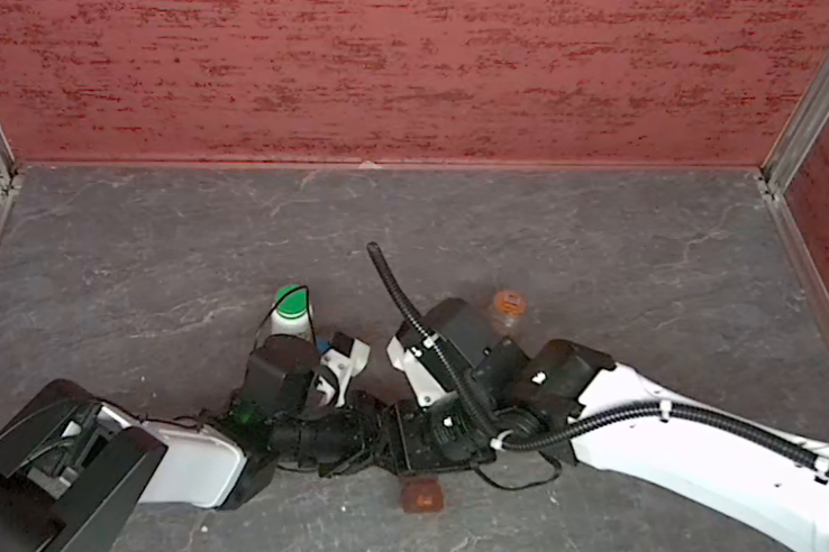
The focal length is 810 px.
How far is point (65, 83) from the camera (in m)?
1.16
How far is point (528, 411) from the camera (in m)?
0.59
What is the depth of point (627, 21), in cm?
106.7
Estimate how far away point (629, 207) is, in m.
1.19
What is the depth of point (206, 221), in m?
1.18
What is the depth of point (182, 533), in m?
0.89
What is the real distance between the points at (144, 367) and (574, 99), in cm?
69.7
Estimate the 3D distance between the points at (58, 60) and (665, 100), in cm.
85.9
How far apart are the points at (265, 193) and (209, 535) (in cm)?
51.3
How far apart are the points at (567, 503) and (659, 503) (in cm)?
10.3
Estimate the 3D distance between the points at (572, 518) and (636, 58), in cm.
61.5
